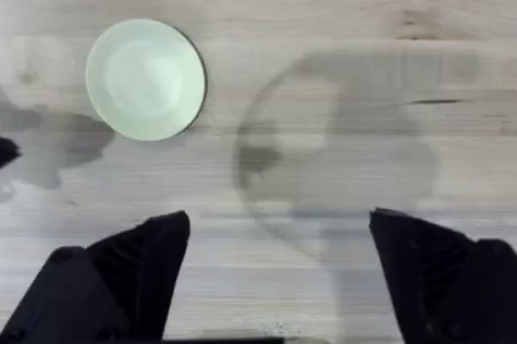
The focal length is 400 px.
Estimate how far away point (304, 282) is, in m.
0.438
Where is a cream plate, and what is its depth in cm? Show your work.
Position in the image: (145, 69)
Edge pixels: (86, 80), (205, 80)
Apparent size = 205 − 86 = 119 px
Actual size ≈ 11.7 cm
Depth = focal length × actual size ÷ apparent size = 400 × 11.7 ÷ 119 = 39.3 cm
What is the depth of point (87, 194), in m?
0.418
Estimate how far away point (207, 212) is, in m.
0.422
